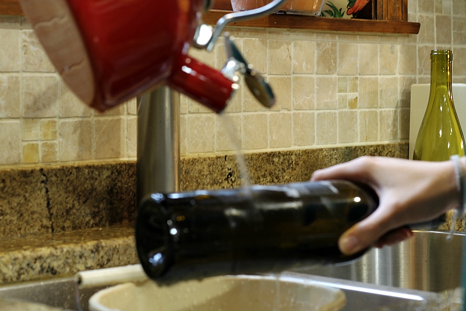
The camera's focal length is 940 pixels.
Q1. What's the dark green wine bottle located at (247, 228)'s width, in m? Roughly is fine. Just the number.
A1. 0.08

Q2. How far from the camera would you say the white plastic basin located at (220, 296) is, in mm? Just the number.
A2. 1008

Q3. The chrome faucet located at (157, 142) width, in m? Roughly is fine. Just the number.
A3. 0.05

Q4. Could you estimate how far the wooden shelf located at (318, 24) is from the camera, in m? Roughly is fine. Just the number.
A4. 1.56

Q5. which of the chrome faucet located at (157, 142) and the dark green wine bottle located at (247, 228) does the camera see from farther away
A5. chrome faucet

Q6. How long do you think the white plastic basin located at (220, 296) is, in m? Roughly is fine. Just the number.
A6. 0.27

